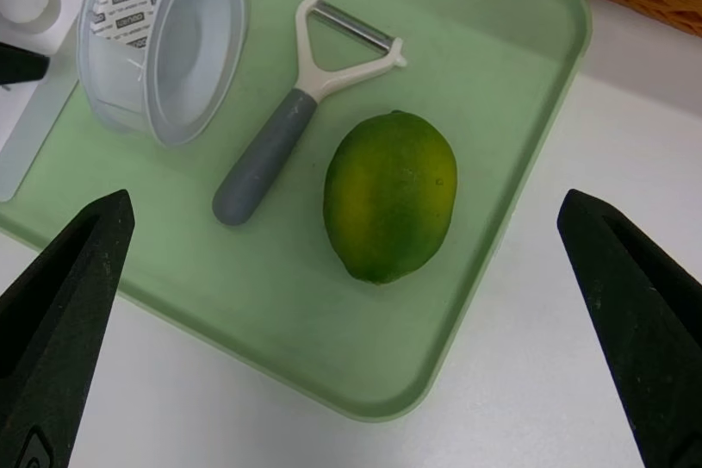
Question: What gripper opening do I need for the green fruit at (388,202)?
Answer: I'd estimate 6.1 cm.

